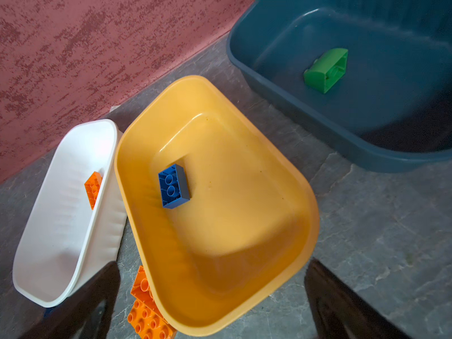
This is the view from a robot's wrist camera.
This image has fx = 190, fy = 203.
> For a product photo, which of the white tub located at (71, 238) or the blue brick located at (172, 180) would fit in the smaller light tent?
the blue brick
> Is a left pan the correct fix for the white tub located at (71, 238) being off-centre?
yes
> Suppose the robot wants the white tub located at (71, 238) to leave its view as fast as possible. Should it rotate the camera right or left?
right
